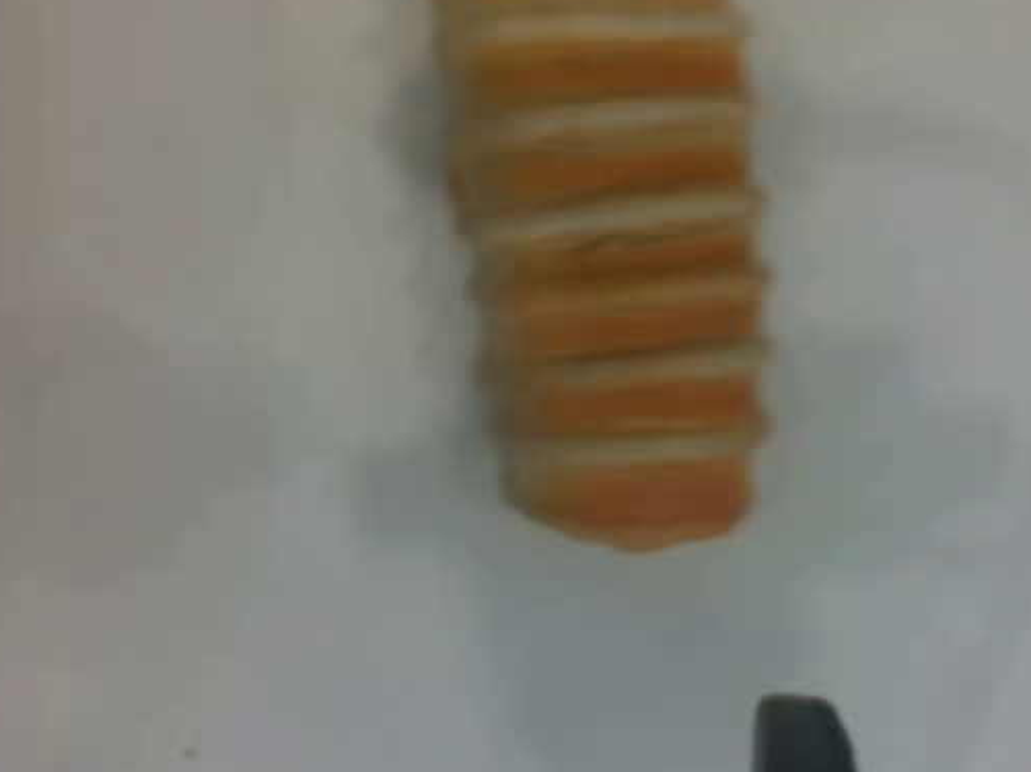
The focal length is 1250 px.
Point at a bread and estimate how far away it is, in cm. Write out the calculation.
Pixel: (599, 83)
Opposite edges: (477, 267), (753, 237)
Span in the image = √((753 - 477)² + (267 - 237)²) = 278 px
True span ≈ 5.8 cm
Depth = focal length × true span / span in the image = 1250 × 5.8 / 278 = 26.1 cm
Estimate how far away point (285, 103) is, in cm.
27.2
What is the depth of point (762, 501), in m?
0.31
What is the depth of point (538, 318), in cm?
25.4
